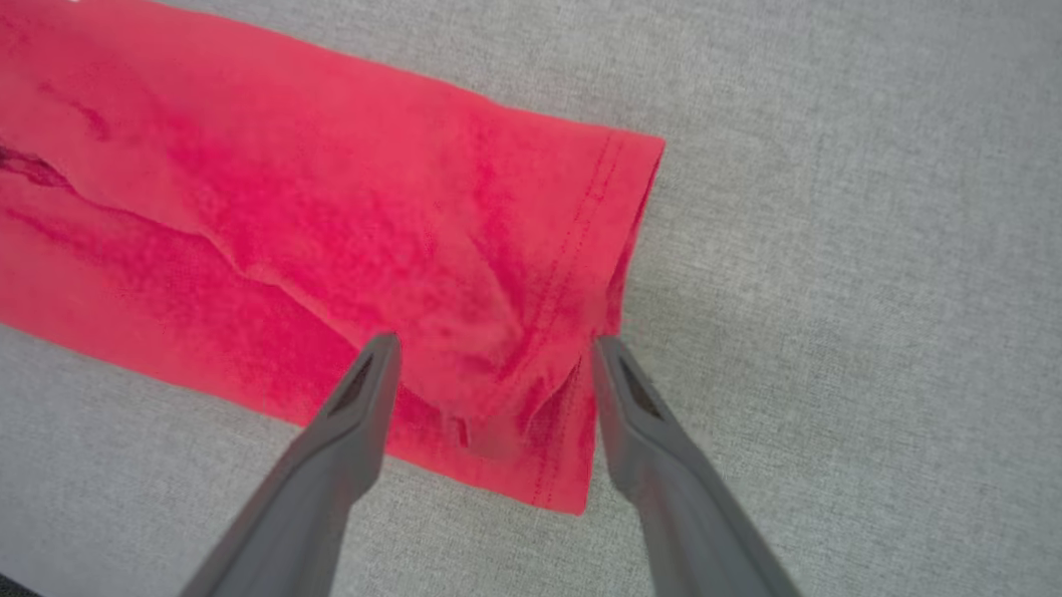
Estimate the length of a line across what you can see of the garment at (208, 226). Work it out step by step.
Real size ≈ 13.5 cm
Edge pixels: (163, 379), (266, 31)
Size in pixels = √((266 − 163)² + (379 − 31)²) = 363 px
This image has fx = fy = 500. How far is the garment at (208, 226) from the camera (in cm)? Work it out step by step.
Depth = focal length × real size ÷ size in pixels = 500 × 13.5 ÷ 363 = 18.6 cm
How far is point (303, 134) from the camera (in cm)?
17.6
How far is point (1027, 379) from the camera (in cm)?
16.7
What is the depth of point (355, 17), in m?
0.20
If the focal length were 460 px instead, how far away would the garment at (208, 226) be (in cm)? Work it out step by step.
Depth = focal length × real size ÷ size in pixels = 460 × 13.5 ÷ 363 = 17.1 cm
